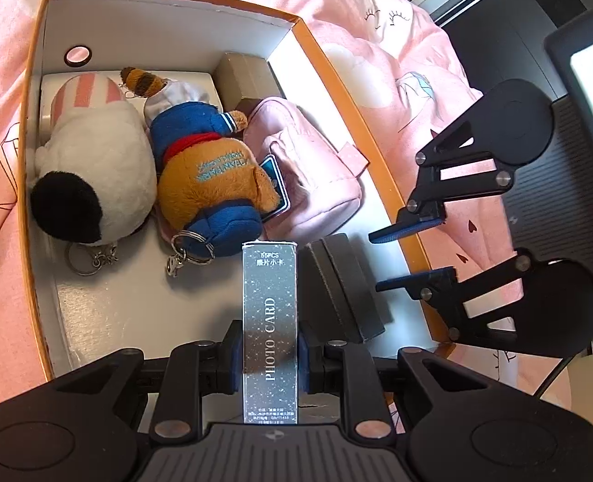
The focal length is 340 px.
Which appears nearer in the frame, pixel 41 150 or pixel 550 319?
pixel 550 319

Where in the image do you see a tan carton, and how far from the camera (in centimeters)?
(243,75), 26.6 centimeters

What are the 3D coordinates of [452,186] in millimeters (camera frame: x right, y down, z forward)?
(79, -28, 158)

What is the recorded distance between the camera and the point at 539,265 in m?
0.12

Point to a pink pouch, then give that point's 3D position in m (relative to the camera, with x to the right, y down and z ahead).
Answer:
(310,171), at (0.009, -0.047, 0.229)

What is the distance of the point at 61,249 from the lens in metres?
0.19

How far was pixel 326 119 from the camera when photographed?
0.26 m

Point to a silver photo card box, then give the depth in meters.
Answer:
(271, 309), 0.137 meters

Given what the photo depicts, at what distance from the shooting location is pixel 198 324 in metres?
0.23

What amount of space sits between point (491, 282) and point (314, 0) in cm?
37.4

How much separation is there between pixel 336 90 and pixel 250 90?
0.07 meters

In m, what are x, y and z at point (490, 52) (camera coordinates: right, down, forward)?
(1.069, -1.020, 1.425)

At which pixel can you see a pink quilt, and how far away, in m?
(365, 2), 0.501 m

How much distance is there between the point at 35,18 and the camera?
0.599 ft

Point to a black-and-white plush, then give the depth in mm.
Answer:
(90, 180), 146 mm

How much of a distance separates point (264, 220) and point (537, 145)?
16.5 centimetres

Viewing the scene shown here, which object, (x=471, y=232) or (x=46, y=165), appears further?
(x=471, y=232)

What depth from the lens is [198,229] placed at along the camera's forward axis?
0.617 ft

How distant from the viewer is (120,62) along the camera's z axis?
0.735 ft

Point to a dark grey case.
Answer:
(342, 286)

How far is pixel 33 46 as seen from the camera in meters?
0.11

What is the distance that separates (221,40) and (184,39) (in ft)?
0.11

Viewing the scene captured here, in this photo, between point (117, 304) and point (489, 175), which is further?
point (117, 304)
